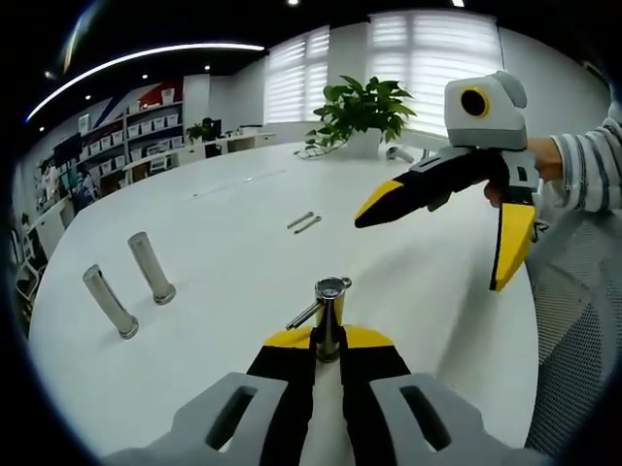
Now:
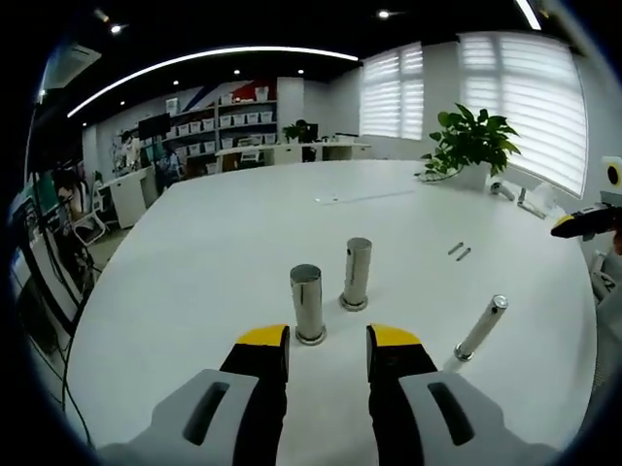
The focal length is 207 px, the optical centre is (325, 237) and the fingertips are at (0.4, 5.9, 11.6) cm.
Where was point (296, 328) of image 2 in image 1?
[116, 324]
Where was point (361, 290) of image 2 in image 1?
[159, 282]
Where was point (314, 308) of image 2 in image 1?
[110, 303]
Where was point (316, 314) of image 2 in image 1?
[114, 308]
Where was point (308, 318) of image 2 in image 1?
[112, 314]
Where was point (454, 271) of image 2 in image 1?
[290, 245]
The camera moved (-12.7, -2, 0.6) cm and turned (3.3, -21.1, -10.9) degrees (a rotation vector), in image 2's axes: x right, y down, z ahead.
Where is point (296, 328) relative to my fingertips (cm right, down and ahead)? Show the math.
Same point in image 1: (116, 324)
Lens distortion: too large to triangulate
Depth: about 15.0 cm
Right of the camera: about -2.2 cm
Down from the camera: about 7.2 cm
Offset = (right, down, depth) - fingertips = (-2.2, 7.2, 15.0) - (0.4, 5.9, 11.6) = (-2.6, 1.3, 3.4) cm
If I closed now, would that point be between the fingertips? no
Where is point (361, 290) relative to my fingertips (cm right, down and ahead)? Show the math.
Same point in image 1: (159, 282)
Lens distortion: too large to triangulate
Depth: about 17.5 cm
Right of the camera: about 3.1 cm
Down from the camera: about 4.7 cm
Offset = (right, down, depth) - fingertips = (3.1, 4.7, 17.5) - (0.4, 5.9, 11.6) = (2.7, -1.2, 5.9) cm
If I closed now, would that point be between the fingertips? no
